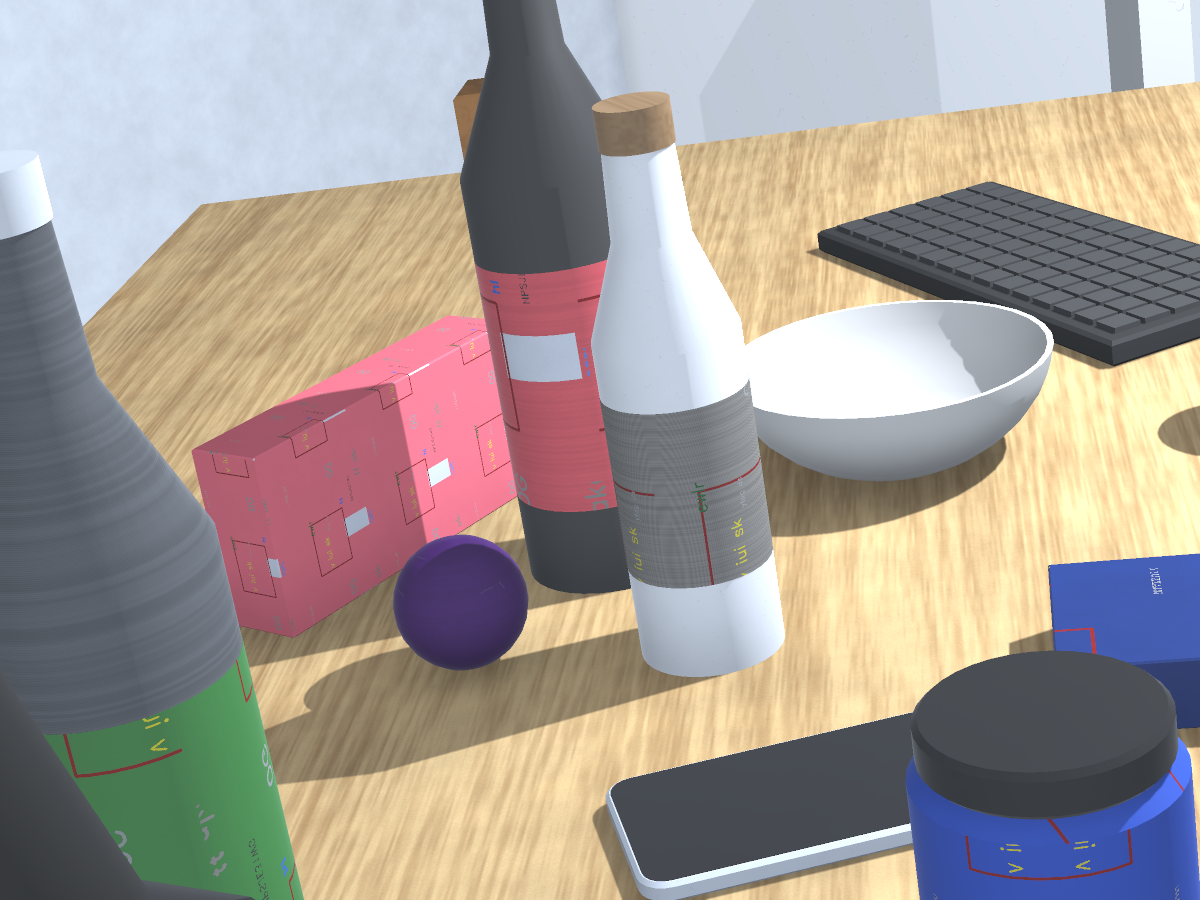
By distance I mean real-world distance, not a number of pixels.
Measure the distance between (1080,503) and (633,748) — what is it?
0.265 metres

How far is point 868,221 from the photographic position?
1.427 m

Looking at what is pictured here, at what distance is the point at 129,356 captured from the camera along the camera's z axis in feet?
4.785

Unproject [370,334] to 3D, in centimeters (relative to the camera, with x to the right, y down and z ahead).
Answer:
(-14.2, -7.1, 142.3)

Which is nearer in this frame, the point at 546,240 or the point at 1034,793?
the point at 1034,793

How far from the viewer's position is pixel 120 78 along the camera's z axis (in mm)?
3384

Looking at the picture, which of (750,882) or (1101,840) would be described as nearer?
(1101,840)

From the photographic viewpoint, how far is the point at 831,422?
1035 mm

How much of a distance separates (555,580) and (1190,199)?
1.930 ft

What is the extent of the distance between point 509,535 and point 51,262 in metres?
0.500

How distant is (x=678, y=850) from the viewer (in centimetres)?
79.5

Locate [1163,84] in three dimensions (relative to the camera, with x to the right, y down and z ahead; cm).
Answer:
(52.3, -33.9, 213.5)

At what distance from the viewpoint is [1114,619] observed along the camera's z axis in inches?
33.83

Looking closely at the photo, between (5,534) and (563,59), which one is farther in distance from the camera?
(563,59)

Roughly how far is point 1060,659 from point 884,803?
0.448ft

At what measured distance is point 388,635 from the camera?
1.013 m

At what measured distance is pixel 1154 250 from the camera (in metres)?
1.286
